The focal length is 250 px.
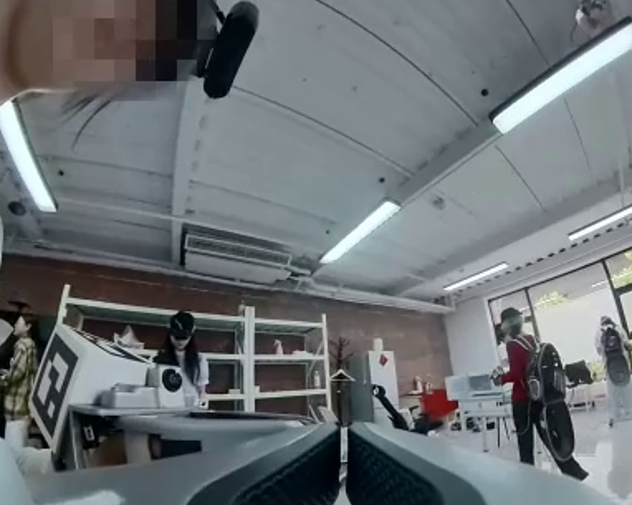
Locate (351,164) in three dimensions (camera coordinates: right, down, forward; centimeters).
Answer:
(30.4, -79.2, 222.4)

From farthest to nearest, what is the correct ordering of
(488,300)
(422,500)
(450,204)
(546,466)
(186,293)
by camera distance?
(488,300), (186,293), (450,204), (546,466), (422,500)

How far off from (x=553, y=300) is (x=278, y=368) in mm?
5308

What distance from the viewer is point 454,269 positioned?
366.9 centimetres

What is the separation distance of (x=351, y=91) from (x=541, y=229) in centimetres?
294.1

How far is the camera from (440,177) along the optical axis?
1993 mm

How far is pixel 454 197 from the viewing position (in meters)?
2.549

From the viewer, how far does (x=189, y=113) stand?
5.061ft

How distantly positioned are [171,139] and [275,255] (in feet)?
5.790

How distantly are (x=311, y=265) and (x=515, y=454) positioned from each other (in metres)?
3.709

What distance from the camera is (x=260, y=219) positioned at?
114.60 inches

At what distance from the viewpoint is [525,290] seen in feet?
13.564

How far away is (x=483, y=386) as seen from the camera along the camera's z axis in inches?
81.17

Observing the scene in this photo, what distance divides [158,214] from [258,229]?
1.149 m

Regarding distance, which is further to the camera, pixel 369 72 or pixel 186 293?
pixel 186 293

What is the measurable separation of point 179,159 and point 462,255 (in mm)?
3867

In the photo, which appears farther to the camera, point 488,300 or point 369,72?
point 488,300

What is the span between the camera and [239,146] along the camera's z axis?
203.5 centimetres

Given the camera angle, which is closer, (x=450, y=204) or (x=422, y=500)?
(x=422, y=500)

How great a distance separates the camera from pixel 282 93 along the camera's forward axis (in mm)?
1652

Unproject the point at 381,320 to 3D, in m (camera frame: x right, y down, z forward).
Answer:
(1.258, 1.298, 4.583)

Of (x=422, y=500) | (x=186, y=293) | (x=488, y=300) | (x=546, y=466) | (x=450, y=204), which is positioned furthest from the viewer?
(x=488, y=300)

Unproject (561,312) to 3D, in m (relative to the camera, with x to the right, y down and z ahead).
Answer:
(4.731, 0.954, 3.386)
